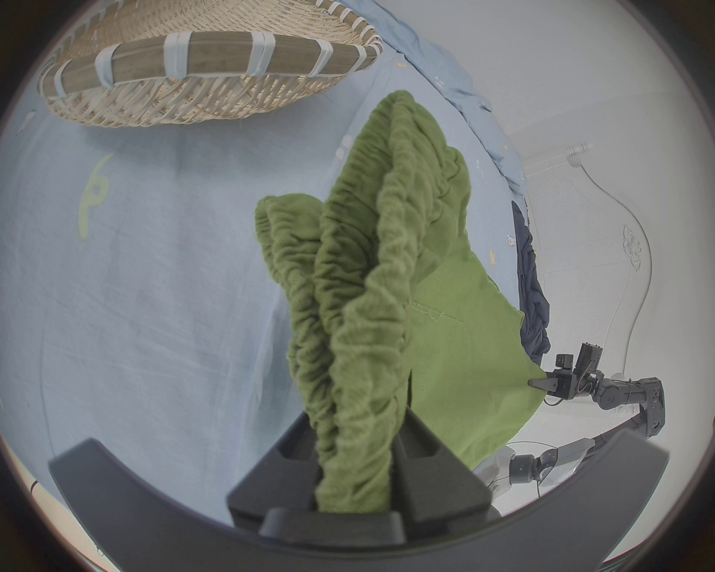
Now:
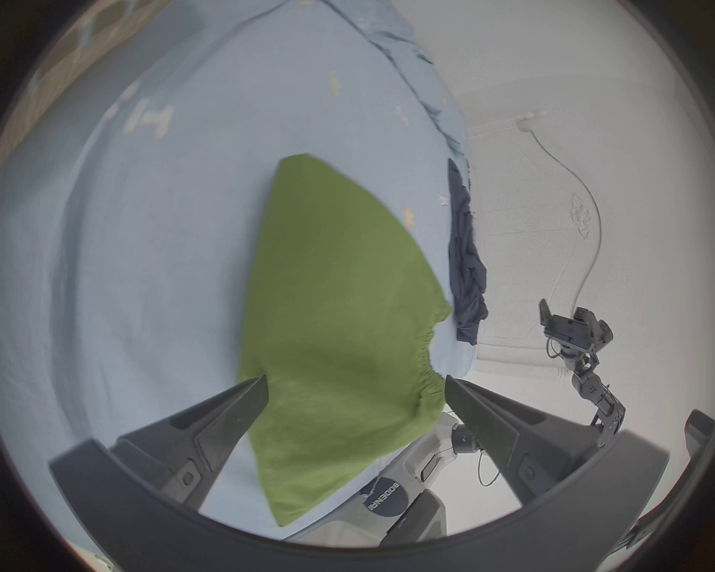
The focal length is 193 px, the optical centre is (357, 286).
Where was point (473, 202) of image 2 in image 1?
[534, 241]
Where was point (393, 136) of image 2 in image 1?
[477, 189]
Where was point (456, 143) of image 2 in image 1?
[516, 185]
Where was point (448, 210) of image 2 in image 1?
[515, 250]
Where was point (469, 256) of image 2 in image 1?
[534, 292]
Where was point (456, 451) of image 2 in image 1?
[511, 481]
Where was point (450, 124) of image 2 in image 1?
[510, 168]
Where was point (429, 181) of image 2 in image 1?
[501, 224]
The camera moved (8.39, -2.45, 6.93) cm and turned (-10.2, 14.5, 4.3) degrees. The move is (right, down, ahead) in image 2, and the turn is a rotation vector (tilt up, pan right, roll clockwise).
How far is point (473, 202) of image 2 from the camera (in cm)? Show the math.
Match in image 1: (534, 241)
Lens distortion: too large to triangulate
Depth ≈ 90.0 cm
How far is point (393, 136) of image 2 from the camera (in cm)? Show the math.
Match in image 1: (477, 189)
Lens distortion: too large to triangulate
Depth ≈ 28.1 cm
